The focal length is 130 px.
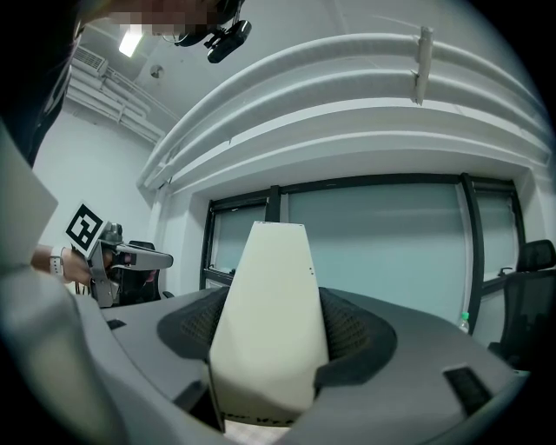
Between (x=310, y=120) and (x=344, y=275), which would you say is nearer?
(x=310, y=120)

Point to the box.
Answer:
(268,312)

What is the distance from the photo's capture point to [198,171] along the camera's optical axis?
1248mm

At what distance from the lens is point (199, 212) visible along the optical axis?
1.407m

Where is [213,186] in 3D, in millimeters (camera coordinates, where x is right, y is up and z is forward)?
(-608, 360, 1156)

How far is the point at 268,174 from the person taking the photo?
37.37 inches

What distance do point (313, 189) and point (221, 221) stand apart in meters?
1.092

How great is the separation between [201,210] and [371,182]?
1.714 metres

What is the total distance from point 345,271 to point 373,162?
0.757 metres

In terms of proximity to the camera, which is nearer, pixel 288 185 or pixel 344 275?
pixel 344 275

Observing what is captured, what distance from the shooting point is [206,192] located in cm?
130.1

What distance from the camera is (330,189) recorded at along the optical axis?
1.002 metres

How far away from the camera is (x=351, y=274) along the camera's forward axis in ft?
2.681

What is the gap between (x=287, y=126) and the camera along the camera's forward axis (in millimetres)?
750

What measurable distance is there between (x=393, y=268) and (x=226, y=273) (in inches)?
58.12

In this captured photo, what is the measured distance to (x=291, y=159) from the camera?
0.816m

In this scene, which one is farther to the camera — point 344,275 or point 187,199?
point 187,199

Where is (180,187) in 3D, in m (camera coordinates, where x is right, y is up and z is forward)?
(-1.343, 0.512, 1.549)
